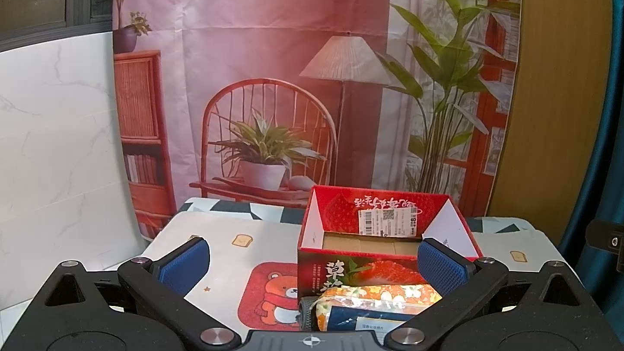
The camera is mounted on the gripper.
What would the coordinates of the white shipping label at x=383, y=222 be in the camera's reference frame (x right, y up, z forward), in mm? (160, -128, 689)
